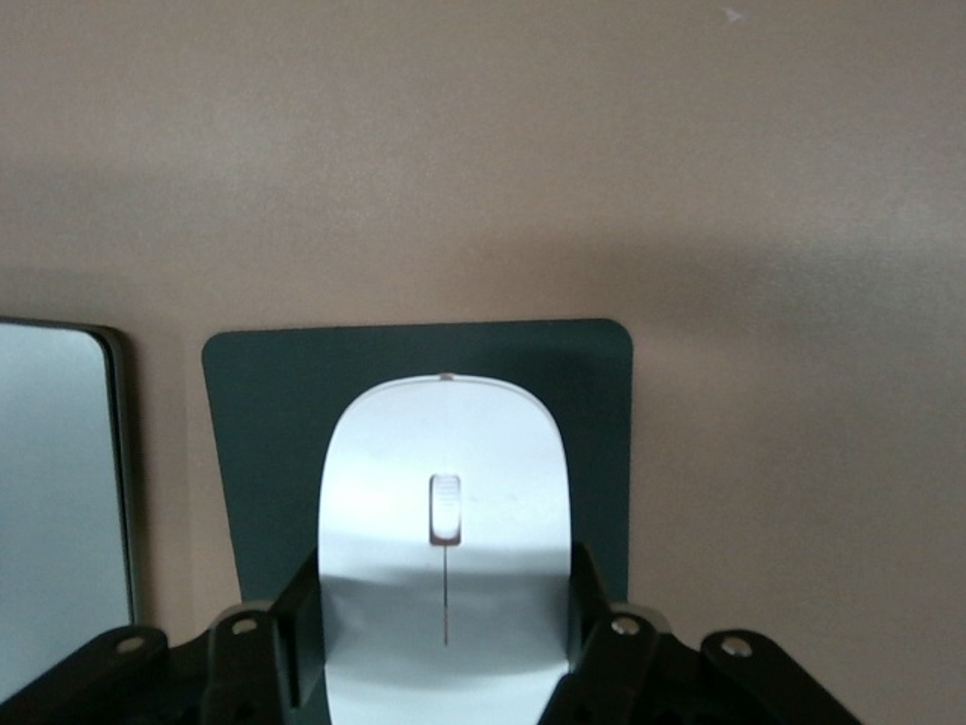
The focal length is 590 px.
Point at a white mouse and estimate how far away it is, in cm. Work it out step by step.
Pixel: (444, 506)
Edge pixels: (319, 549), (569, 549)
Size in the image = 569 - 319 = 250 px
Real size ≈ 5.8 cm
Depth = focal length × real size / size in the image = 590 × 5.8 / 250 = 13.7 cm
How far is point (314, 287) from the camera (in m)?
0.22
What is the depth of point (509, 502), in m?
0.14
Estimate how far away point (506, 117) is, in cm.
19.9
